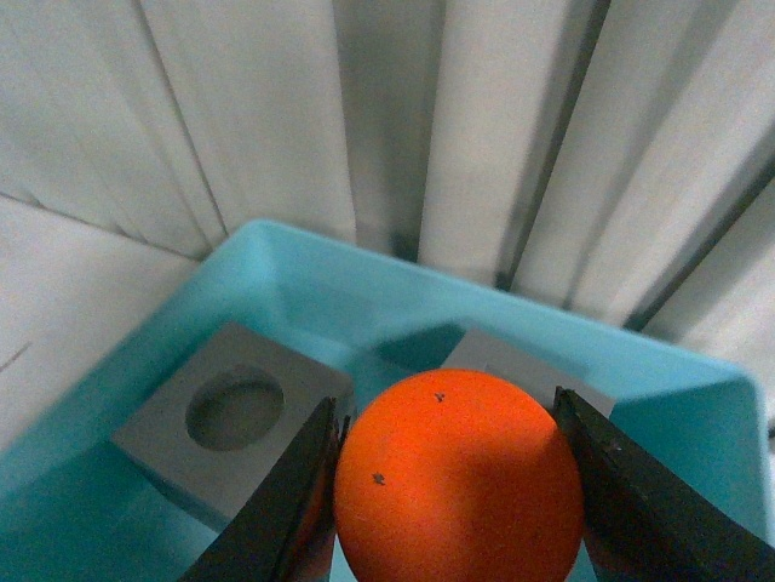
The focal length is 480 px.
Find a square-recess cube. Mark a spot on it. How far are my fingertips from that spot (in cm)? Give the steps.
Where the fingertips would meet: at (426, 405), depth ≈ 10.0 cm
Square-recess cube: at (509, 359), depth ≈ 27.6 cm
Ahead = object depth - fingertip depth = 27.6 - 10.0 = 17.6 cm
Right of the fingertips ≈ 6.1 cm
Down from the fingertips ≈ 1.3 cm
Distance = √(ahead² + right² + down²) = √(17.6² + 6.1² + 1.3²) = 18.7 cm
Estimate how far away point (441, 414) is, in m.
0.09
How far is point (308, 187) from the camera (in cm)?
32.1
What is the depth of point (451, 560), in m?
0.07
